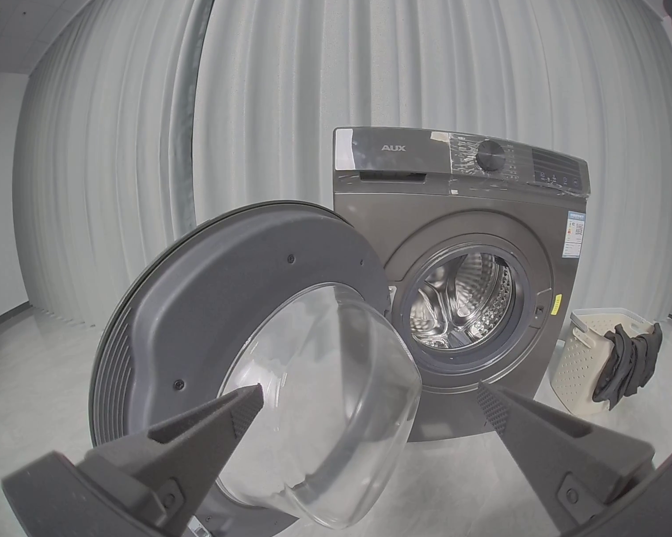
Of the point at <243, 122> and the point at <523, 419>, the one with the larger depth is the point at <243, 122>.
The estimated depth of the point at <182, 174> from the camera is 33.5 inches.
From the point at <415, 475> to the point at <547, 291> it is 23.8 inches.
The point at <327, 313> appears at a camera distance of 9.3 inches.
